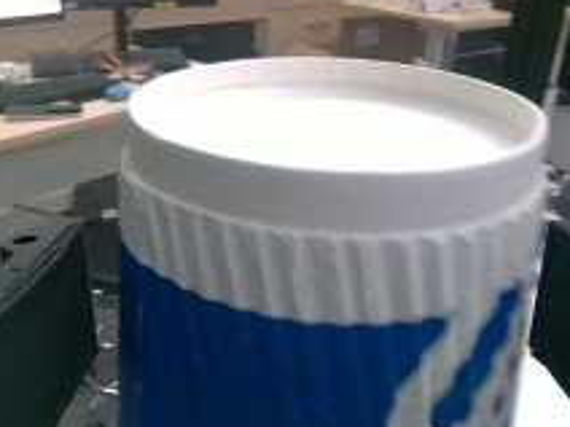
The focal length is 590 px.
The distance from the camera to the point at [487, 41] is 8.1 feet.
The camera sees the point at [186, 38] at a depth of 8.4 feet.
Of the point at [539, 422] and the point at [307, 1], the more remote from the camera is the point at [307, 1].
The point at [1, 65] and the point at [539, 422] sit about 5.0 feet from each other.
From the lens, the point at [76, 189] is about 7.0 feet away.
